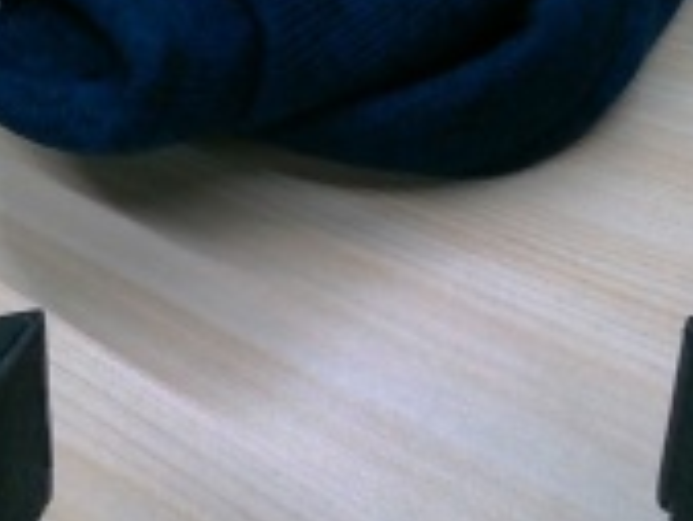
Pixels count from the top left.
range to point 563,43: 17.1 cm
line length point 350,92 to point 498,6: 3.2 cm
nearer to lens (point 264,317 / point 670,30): point 264,317
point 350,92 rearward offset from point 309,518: 2.7 cm
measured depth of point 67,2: 17.0 cm
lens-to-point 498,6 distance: 17.0 cm
